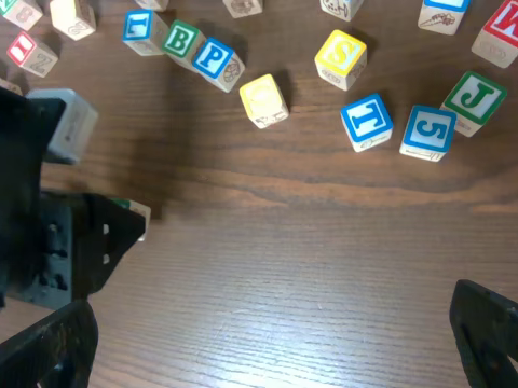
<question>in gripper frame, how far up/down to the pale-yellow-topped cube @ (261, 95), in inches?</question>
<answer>It's 1.0 inches up.</answer>
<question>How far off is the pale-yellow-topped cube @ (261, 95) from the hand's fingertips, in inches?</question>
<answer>8.7 inches from the fingertips.</answer>
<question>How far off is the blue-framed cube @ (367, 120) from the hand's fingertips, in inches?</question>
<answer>7.9 inches from the fingertips.</answer>
